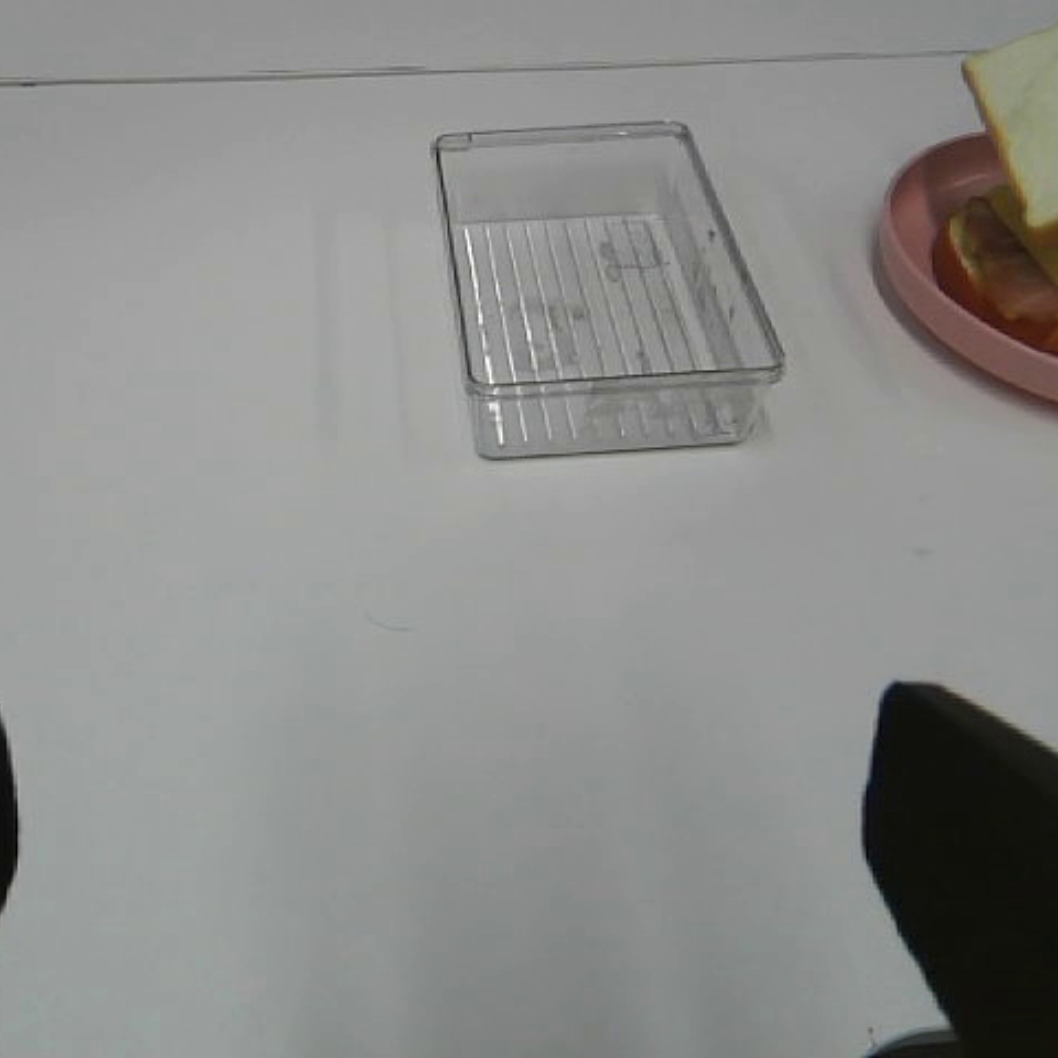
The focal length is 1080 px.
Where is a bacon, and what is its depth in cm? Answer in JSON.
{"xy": [1019, 285], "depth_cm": 51.2}
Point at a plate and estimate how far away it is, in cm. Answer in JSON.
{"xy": [955, 170], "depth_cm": 59.2}
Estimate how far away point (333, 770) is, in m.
0.38
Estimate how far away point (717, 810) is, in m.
0.37
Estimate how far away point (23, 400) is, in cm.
50.4
